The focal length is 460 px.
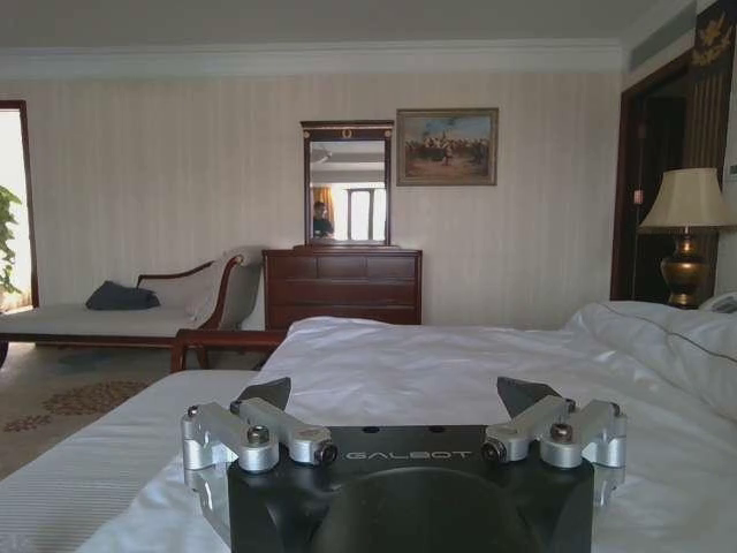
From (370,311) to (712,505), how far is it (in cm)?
272.8

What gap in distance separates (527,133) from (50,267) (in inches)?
163.21

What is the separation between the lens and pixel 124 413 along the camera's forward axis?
133.7 cm

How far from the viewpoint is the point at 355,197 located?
143.96 inches

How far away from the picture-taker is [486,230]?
3.661 m

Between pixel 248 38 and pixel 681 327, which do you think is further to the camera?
pixel 248 38

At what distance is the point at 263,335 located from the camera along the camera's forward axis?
1822mm

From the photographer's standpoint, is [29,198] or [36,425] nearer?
[36,425]

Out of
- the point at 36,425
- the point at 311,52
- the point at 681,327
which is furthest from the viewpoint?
the point at 311,52

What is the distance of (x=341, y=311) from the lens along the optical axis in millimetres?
3301

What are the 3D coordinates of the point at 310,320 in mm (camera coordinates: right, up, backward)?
(-241, -153, -1811)

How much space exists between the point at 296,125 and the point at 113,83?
155.9 cm

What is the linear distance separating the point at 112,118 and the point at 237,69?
44.43 inches

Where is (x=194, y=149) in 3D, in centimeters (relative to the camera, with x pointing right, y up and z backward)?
(-145.3, 109.5, -371.1)

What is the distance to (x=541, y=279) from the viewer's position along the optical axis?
12.046 feet

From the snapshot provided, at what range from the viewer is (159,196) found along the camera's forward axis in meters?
3.763

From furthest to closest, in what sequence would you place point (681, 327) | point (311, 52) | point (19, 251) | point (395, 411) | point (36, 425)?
point (19, 251), point (311, 52), point (36, 425), point (681, 327), point (395, 411)

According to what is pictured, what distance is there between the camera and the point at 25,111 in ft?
12.316

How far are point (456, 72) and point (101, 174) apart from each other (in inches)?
119.30

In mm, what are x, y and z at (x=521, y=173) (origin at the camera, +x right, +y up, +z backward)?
(1195, 868, -3603)

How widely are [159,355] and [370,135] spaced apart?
7.946ft

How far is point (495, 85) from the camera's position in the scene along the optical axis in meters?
3.548

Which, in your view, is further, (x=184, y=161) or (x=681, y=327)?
(x=184, y=161)
